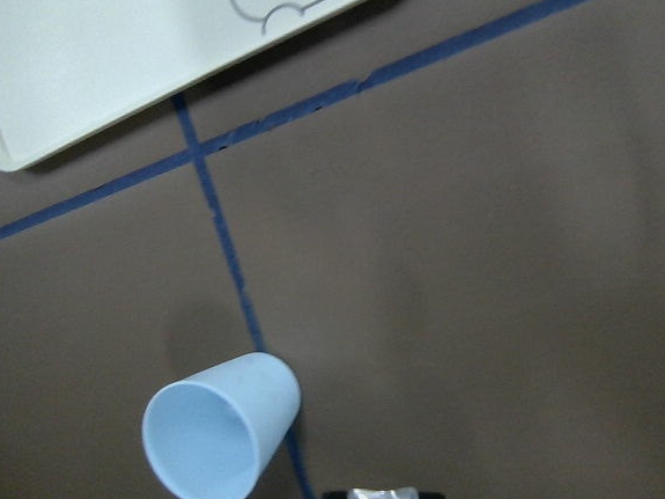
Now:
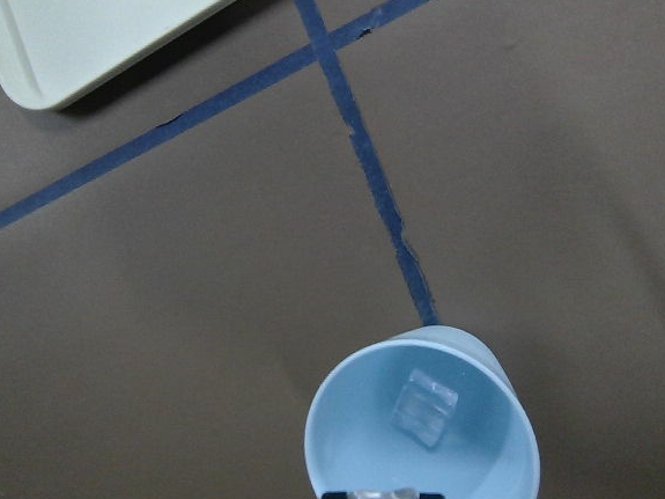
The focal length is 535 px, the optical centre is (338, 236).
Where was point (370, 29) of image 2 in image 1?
[226, 146]
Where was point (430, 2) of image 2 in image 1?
[264, 133]
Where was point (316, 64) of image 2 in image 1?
[191, 164]
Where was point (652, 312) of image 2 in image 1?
[388, 359]
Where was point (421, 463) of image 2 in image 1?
[237, 440]
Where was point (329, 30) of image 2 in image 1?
[199, 141]
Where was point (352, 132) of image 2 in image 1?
[214, 215]
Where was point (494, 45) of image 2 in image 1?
[303, 170]
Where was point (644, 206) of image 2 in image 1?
[387, 292]
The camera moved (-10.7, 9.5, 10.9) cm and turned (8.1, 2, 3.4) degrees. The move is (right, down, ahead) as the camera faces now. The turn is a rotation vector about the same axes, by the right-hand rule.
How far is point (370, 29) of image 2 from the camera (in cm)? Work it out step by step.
Same point in image 1: (226, 146)
Lens distortion: small
With the camera's turn undone = (226, 146) rotated by (-8.1, -2, -3.4) degrees = (205, 229)
Disparity in y = 229 - 29 = 200 px
Pixels from centre = 229 - 236 = -7 px
Depth = (focal length * move down - pixels from centre * move ahead) / disparity = (535 * 9.5 - (-7) * 10.9) / 200 = (5082.5 - (-76.3)) / 200 = 5158.8 / 200 = 25.8 cm
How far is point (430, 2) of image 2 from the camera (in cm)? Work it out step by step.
Same point in image 1: (264, 133)
Lens distortion: small
With the camera's turn undone = (264, 133) rotated by (-8.1, -2, -3.4) degrees = (243, 215)
Disparity in y = 215 - 2 = 213 px
Pixels from centre = 215 - 236 = -21 px
Depth = (focal length * move down - pixels from centre * move ahead) / disparity = (535 * 9.5 - (-21) * 10.9) / 213 = (5082.5 - (-228.9)) / 213 = 5311.4 / 213 = 24.9 cm
